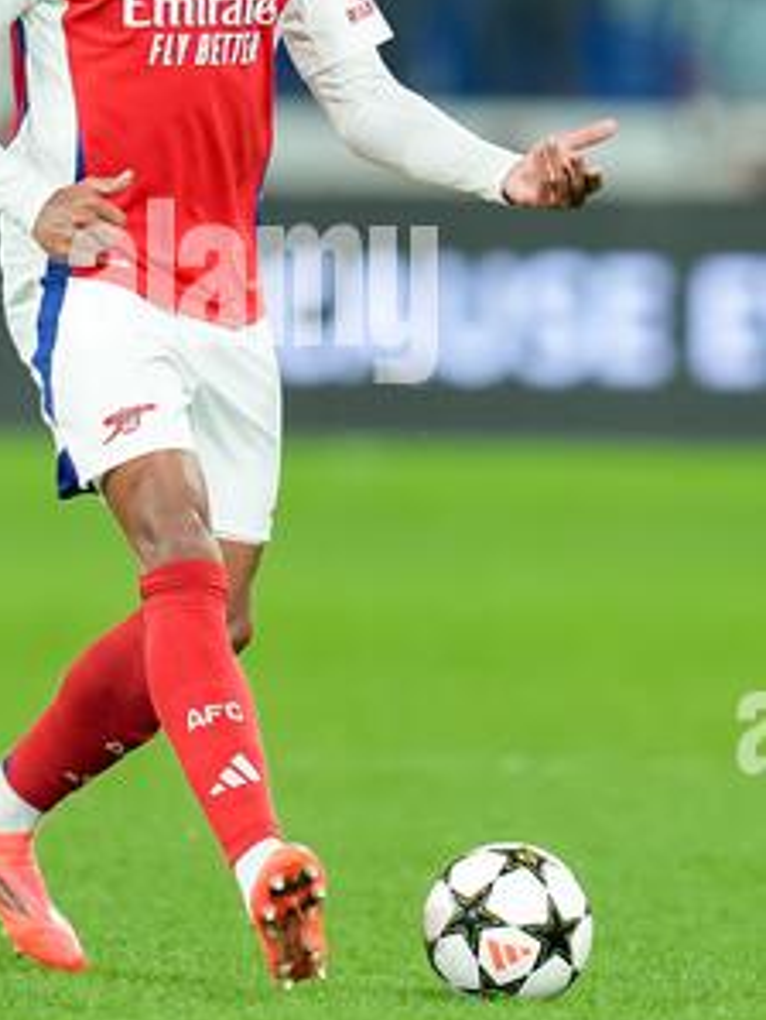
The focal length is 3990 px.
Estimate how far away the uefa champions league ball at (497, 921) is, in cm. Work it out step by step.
Endpoints: (421, 921), (593, 921)
True size ≈ 29.3 cm
Size in the image = 593 − 421 = 172 px
Depth = focal length × true size / size in the image = 3990 × 29.3 / 172 = 679.7 cm
